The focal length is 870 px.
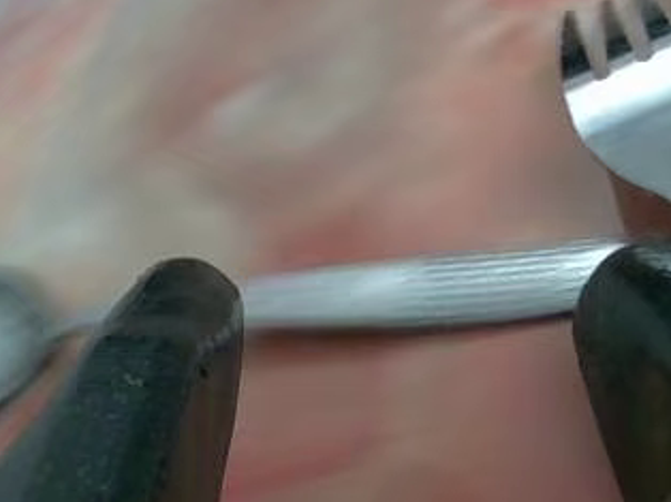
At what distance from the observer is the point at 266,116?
0.191 meters

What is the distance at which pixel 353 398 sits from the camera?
5.17 inches

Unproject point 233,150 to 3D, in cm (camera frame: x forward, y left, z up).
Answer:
(19.0, 2.2, 2.2)

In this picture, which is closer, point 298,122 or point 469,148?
point 469,148

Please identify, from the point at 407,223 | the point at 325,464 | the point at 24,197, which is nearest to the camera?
the point at 325,464

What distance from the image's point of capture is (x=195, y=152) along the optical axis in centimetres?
19.8

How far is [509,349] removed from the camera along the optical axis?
0.121 meters

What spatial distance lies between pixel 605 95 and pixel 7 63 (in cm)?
24.0

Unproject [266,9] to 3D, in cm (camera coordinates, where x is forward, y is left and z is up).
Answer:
(22.1, 1.7, 6.1)

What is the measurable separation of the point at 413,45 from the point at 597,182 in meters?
0.062

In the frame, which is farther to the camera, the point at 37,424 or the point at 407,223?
the point at 407,223

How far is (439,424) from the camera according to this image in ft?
0.394

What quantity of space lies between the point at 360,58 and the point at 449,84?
0.028m

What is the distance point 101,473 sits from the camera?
0.205 feet

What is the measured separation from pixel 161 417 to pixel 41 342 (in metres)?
0.124

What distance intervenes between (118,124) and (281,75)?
54 millimetres

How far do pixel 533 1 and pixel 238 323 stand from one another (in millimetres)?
94

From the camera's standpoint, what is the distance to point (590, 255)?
4.64 inches

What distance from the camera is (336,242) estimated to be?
15.4 cm

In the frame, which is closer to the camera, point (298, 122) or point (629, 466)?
point (629, 466)

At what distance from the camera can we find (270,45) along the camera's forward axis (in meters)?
0.208

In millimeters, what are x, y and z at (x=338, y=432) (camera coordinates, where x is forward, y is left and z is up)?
(129, -1, -27)

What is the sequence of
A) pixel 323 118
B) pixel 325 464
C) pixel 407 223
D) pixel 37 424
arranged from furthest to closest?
pixel 323 118 → pixel 407 223 → pixel 325 464 → pixel 37 424
